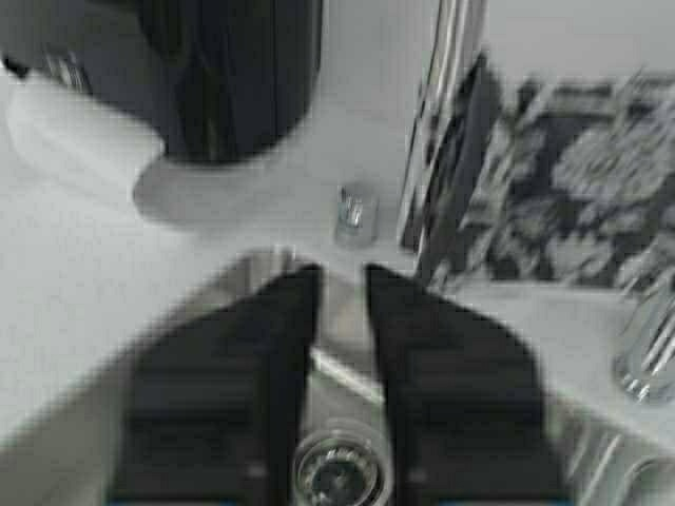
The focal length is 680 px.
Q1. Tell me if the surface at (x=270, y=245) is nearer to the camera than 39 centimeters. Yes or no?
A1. No

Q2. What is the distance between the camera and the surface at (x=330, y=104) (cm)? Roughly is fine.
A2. Approximately 58 centimeters

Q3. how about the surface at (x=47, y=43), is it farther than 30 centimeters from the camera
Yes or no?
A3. Yes

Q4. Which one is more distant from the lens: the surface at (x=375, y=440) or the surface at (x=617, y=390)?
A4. The surface at (x=375, y=440)

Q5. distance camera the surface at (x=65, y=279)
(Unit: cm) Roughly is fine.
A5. Approximately 57 centimeters

